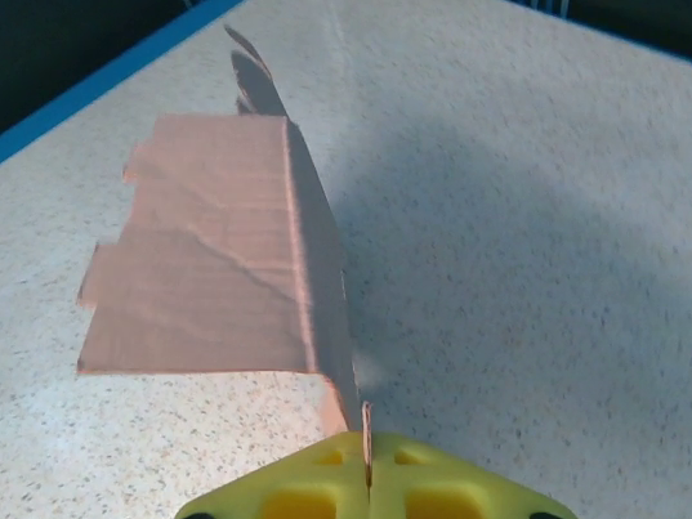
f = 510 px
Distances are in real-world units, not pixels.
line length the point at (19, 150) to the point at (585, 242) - 638 mm
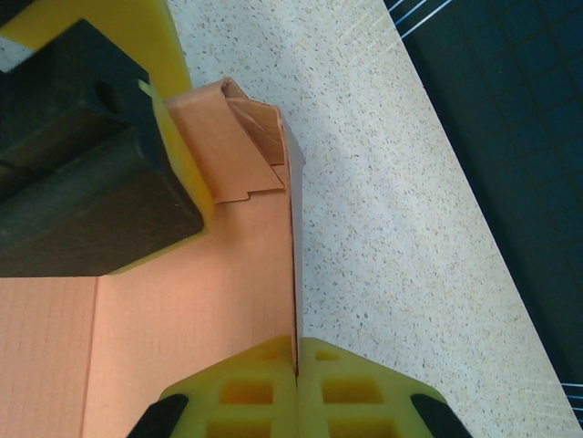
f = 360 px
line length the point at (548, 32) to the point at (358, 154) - 239 mm
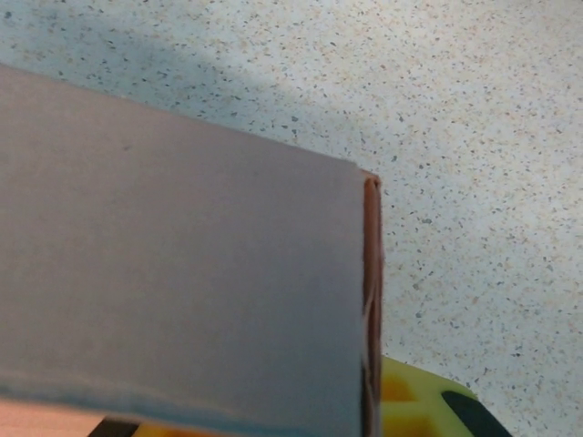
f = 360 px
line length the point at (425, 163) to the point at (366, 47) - 95 mm
